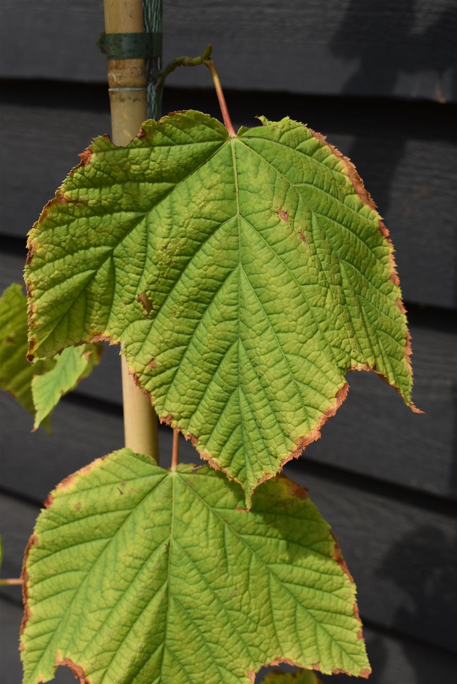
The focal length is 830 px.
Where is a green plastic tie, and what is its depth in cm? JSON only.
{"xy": [130, 45], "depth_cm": 32.7}
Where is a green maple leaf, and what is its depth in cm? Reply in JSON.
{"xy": [225, 280], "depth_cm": 32.4}
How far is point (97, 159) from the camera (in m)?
0.31
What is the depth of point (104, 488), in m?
0.38
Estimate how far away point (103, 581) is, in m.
0.37
